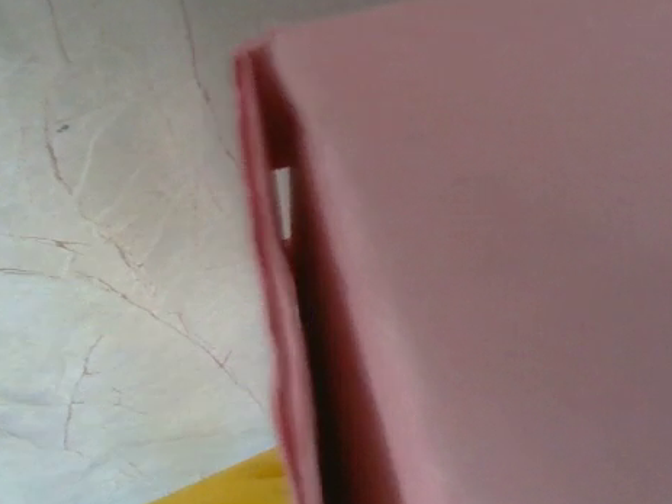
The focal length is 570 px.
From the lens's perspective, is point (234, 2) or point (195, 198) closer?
point (234, 2)

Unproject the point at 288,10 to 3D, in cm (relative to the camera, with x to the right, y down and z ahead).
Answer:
(-0.6, -3.2, 7.6)

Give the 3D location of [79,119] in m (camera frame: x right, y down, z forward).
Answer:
(-0.034, -0.018, 0.075)

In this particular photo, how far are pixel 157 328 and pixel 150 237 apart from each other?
0.04 meters

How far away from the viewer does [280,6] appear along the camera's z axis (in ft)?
0.25

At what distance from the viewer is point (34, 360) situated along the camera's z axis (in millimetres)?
116

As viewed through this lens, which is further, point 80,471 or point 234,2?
point 80,471

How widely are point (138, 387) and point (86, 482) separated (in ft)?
0.22

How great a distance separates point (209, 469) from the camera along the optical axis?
0.806 feet

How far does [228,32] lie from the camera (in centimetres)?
7.5

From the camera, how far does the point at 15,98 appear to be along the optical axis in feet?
0.23

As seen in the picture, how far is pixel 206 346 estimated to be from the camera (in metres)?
0.15

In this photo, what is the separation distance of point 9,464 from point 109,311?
0.236ft

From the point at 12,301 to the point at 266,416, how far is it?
135 millimetres

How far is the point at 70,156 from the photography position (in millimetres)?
79

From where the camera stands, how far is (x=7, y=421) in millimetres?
132

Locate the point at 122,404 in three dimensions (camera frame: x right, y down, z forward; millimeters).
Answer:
(-58, 41, 153)

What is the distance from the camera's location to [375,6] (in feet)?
0.27

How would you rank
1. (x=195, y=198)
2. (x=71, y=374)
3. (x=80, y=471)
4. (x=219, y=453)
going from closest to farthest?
1. (x=195, y=198)
2. (x=71, y=374)
3. (x=80, y=471)
4. (x=219, y=453)

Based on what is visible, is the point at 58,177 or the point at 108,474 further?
the point at 108,474

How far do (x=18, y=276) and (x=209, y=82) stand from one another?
48mm

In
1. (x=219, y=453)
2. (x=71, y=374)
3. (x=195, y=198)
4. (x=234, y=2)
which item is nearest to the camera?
(x=234, y=2)
